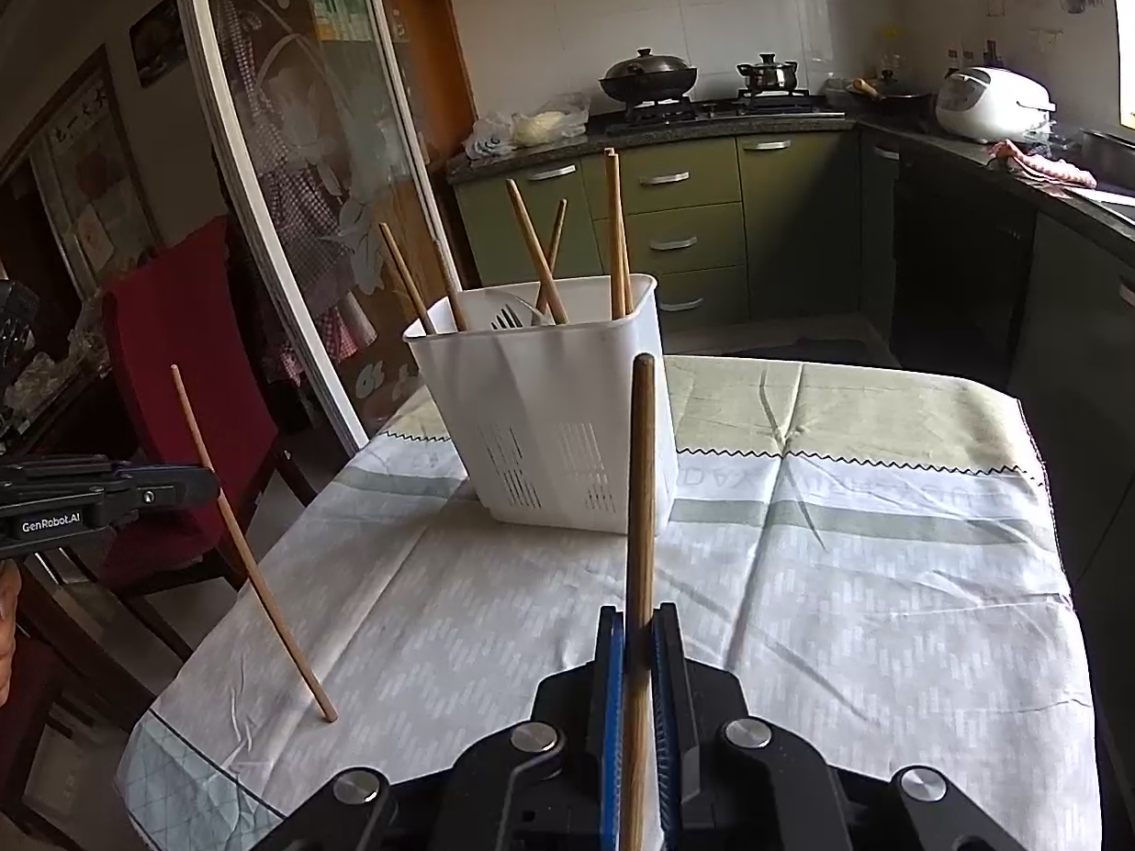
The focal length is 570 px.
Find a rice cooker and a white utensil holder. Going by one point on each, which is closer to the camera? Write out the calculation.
Rice cooker: pixel (982, 102), depth ≈ 92.1 cm
White utensil holder: pixel (533, 405), depth ≈ 30.9 cm
Comparison: 30.9 < 92.1
Answer: white utensil holder
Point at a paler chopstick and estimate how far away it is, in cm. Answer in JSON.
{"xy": [309, 674], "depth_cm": 28.4}
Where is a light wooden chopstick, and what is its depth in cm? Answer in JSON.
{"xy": [548, 293], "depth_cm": 30.0}
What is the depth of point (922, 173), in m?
1.070
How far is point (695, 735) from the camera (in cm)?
8.1
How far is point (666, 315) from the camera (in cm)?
182.6
